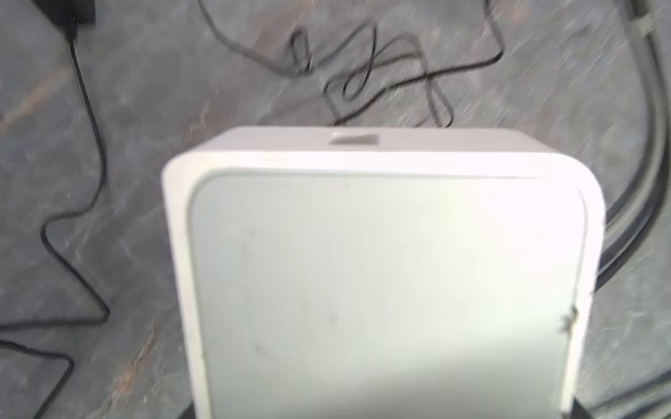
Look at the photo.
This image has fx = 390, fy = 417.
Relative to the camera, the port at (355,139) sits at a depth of 6.6 cm.
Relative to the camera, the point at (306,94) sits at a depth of 28.6 cm.
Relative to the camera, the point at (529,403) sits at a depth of 6.9 cm.
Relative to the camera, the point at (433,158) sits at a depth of 5.8 cm.
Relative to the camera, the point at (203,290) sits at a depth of 6.6 cm.
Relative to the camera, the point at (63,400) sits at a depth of 23.7 cm.
